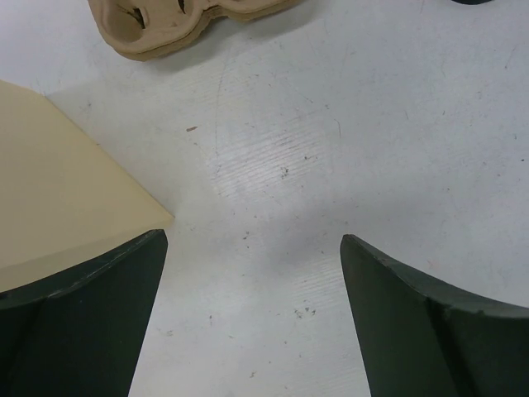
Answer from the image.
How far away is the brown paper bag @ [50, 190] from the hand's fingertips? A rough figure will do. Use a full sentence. Distance from the claw tips to the brown paper bag @ [50, 190] is estimated at 16 cm.
